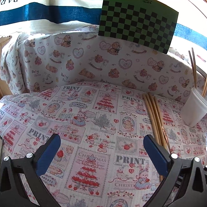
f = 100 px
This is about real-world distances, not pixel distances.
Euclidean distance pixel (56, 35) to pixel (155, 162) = 33.5 cm
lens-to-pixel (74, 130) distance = 16.8 cm
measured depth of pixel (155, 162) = 7.1 cm
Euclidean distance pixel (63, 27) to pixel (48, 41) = 6.2 cm
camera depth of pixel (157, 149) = 7.4 cm
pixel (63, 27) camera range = 20.6 cm
